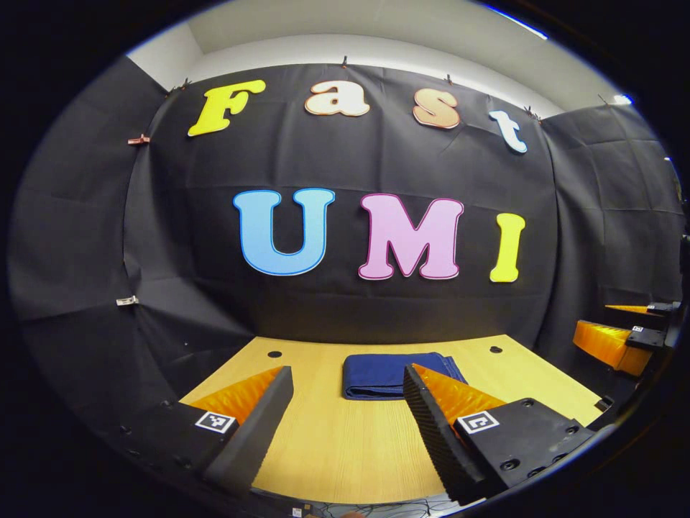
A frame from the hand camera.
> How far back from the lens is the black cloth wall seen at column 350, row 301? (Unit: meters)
0.799 m.
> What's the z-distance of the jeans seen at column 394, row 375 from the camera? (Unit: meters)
0.598 m.
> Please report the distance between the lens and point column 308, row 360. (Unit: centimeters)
73.5 cm.
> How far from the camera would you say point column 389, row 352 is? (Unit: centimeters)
80.6 cm.
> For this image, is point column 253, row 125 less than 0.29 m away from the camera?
No.
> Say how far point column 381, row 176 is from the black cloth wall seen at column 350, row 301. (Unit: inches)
19.7 in.
